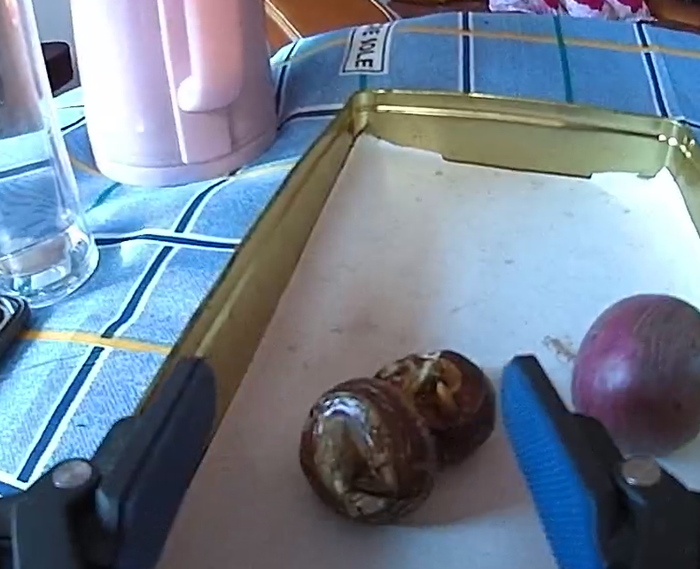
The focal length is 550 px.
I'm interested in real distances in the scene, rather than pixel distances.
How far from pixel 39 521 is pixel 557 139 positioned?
11.76 inches

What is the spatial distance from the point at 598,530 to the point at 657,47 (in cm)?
43.1

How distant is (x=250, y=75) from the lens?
1.056 ft

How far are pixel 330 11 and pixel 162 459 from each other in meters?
1.21

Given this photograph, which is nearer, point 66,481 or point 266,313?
point 66,481

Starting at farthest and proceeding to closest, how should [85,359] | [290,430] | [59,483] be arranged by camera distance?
[85,359] > [290,430] > [59,483]

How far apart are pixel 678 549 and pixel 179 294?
0.720 ft

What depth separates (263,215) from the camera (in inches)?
7.60

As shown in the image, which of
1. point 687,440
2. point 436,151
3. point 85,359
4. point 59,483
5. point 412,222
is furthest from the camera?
point 436,151

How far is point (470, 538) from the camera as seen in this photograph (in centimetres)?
13.9

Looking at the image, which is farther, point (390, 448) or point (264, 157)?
point (264, 157)

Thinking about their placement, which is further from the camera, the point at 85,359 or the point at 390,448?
the point at 85,359

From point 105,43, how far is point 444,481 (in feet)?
0.95

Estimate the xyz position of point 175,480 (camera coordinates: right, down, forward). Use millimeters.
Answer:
(-32, 37, 92)

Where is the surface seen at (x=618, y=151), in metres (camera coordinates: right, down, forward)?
(0.155, -0.073, 0.276)

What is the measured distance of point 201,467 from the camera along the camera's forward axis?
0.16 meters

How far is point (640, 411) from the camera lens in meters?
0.13

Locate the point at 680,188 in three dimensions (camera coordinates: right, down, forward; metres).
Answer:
(0.182, -0.049, 0.254)

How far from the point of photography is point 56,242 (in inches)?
9.29

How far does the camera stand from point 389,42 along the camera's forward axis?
38.2 centimetres

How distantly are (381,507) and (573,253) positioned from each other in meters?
0.16

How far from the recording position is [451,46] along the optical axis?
0.38m

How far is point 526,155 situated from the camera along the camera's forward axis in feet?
0.97
